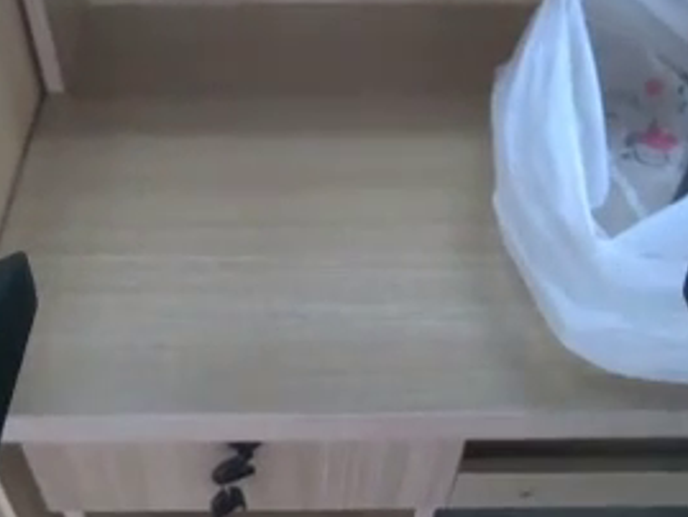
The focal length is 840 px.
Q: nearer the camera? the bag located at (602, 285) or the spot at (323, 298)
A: bag located at (602, 285)
